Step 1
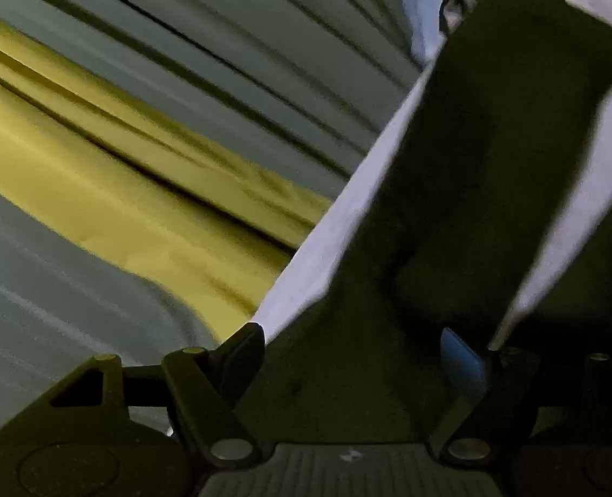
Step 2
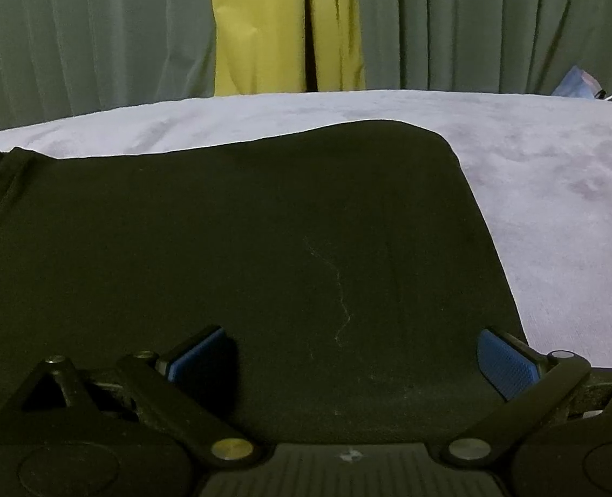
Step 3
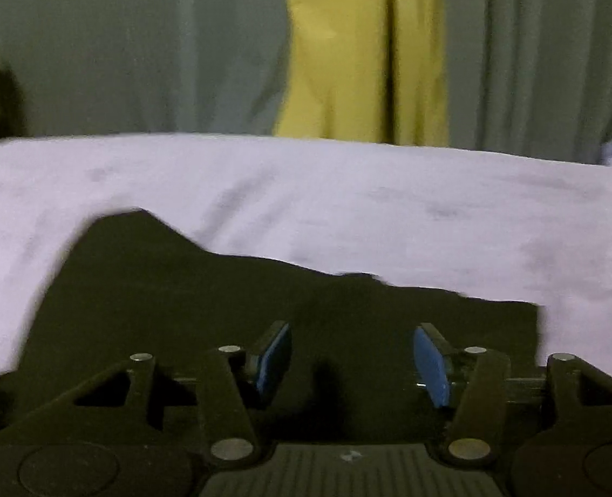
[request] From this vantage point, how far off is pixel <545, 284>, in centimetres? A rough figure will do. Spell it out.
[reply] Twenty-six centimetres
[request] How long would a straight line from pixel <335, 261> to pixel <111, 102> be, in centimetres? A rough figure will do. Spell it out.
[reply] One hundred thirty-two centimetres
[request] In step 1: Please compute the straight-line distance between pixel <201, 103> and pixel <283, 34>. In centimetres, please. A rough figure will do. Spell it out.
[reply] Twenty-five centimetres
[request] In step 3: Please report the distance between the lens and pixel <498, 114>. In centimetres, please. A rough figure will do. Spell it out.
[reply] Ninety-four centimetres
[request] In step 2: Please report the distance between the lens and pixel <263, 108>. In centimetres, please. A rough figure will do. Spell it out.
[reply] Thirty-nine centimetres
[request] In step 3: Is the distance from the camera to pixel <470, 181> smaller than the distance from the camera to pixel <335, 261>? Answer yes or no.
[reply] No
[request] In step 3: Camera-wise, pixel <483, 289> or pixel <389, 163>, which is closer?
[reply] Pixel <483, 289>
